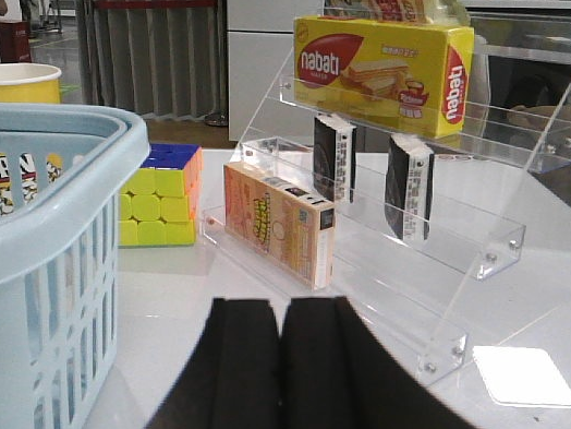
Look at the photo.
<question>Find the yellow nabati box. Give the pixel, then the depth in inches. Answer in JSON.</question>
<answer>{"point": [383, 68], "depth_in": 19.1}</answer>
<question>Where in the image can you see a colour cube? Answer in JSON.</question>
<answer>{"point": [159, 194]}</answer>
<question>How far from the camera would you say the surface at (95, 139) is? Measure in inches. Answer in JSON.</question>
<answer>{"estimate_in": 14.3}</answer>
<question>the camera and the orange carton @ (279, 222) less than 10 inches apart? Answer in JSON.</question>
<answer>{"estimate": false}</answer>
